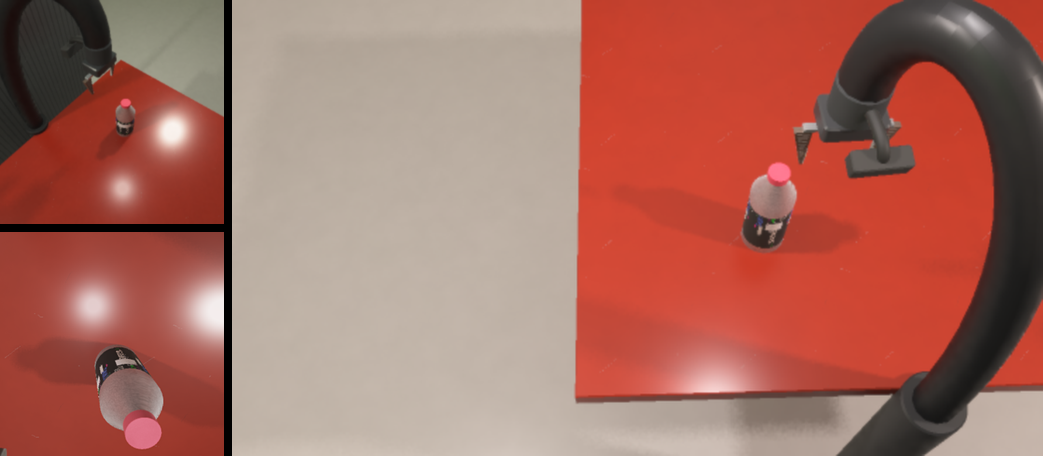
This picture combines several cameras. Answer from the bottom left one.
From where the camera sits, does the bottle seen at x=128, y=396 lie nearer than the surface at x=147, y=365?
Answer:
yes
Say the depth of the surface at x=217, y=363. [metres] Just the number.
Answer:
0.393
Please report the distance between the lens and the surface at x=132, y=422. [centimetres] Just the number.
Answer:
20.6
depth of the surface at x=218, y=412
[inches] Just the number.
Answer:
16.3
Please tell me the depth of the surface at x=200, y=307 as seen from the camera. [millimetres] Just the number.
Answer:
369
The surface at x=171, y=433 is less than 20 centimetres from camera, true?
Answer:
no
